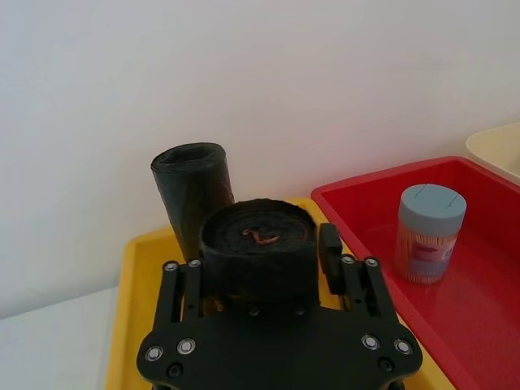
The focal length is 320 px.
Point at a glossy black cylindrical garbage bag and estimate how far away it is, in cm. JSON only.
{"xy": [190, 171], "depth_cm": 19.3}
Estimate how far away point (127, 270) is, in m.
0.259
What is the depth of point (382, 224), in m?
0.370
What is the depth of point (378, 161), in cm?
37.0
